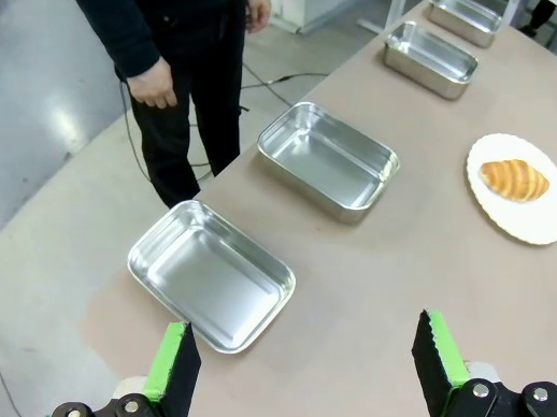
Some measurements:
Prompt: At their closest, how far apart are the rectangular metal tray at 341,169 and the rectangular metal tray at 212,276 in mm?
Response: 99 mm

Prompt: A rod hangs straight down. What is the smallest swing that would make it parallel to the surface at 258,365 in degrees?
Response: 90 deg

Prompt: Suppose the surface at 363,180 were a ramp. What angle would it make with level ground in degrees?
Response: 2 deg

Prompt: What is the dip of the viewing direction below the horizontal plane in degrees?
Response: 59 deg

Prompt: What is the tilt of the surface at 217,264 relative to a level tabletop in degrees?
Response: 1 deg

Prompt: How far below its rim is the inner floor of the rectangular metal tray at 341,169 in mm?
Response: 51 mm

